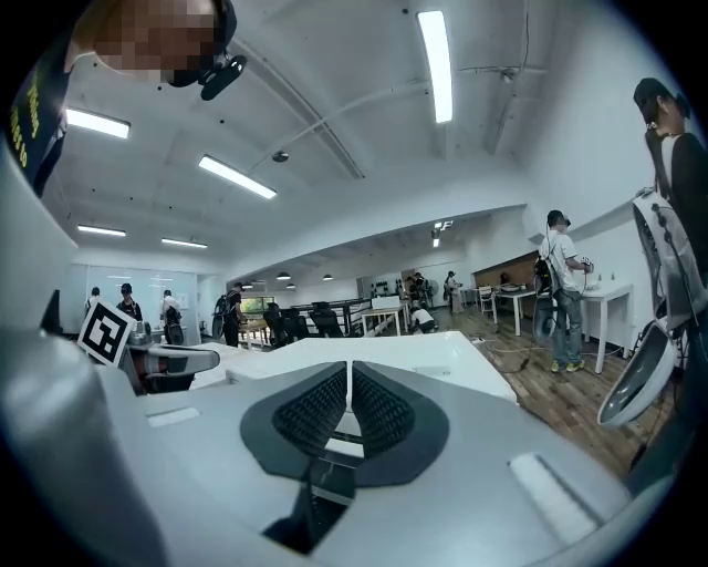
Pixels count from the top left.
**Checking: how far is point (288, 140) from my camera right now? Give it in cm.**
Approx. 204.0 cm.

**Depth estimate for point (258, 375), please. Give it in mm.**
Approx. 234 mm.

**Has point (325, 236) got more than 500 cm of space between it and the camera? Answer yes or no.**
No.

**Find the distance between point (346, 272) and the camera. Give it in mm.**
Approx. 5221 mm.

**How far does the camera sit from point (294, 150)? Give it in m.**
Approx. 2.258 m.

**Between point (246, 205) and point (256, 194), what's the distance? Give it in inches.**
Approx. 21.3 in.

